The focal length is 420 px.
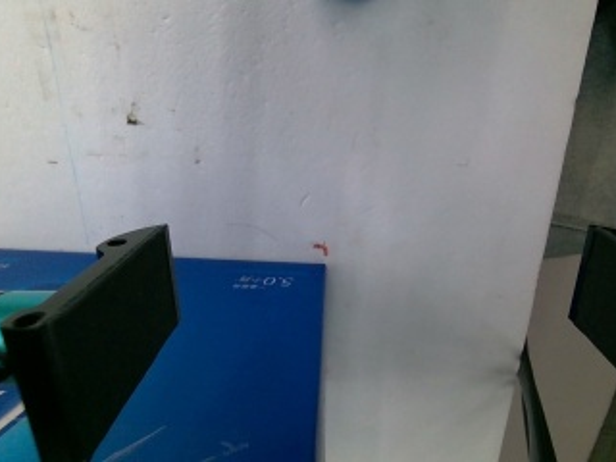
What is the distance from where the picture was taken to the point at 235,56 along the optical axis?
0.233 metres

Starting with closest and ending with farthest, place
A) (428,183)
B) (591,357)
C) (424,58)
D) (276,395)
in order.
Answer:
(276,395)
(424,58)
(428,183)
(591,357)

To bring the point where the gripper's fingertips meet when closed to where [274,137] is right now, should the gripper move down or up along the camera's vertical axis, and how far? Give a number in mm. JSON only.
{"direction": "up", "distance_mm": 62}

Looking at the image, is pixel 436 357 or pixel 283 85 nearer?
pixel 283 85

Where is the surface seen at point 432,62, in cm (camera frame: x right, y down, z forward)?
(6.9, -9.4, 22.7)

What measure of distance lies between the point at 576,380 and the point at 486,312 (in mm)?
1071

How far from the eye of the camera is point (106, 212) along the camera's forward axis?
26.9 cm

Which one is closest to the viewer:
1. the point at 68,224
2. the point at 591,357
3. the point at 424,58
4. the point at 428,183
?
the point at 424,58

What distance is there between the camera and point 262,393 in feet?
0.539

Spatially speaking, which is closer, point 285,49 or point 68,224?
point 285,49

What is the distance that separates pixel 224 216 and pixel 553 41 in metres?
0.215

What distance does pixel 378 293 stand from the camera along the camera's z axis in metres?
0.278

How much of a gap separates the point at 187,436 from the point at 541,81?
0.808 ft

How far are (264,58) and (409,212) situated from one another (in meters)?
0.123

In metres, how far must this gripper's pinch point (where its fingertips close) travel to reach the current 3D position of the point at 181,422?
0.096

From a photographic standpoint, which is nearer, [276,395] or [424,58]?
[276,395]

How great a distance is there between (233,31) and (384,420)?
28.3 cm

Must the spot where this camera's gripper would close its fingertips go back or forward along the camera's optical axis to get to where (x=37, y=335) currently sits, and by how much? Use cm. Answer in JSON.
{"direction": "back", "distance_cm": 5.3}

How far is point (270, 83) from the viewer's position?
237mm

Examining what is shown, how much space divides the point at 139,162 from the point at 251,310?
116 millimetres

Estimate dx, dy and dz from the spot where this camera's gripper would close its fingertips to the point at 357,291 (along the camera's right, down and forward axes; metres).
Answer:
(0.015, 0.033, 0.166)

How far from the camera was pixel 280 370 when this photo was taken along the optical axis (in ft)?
0.579

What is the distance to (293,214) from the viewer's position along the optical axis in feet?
0.861

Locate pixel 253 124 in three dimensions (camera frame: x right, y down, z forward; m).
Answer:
(-0.031, -0.062, 0.245)

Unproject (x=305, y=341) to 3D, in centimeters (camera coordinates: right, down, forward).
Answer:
(-0.1, 5.1, 19.5)

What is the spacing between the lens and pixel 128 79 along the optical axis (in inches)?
9.49

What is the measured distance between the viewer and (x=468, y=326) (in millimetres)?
282
